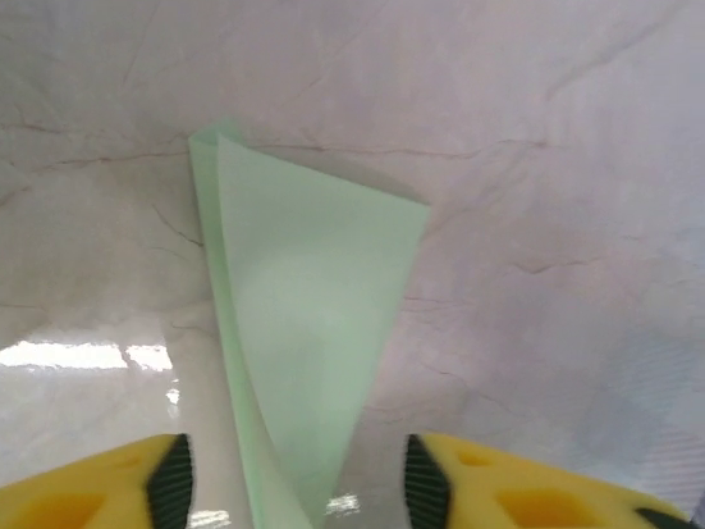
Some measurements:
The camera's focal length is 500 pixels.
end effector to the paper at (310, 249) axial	0.061m
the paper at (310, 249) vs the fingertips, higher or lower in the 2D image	higher
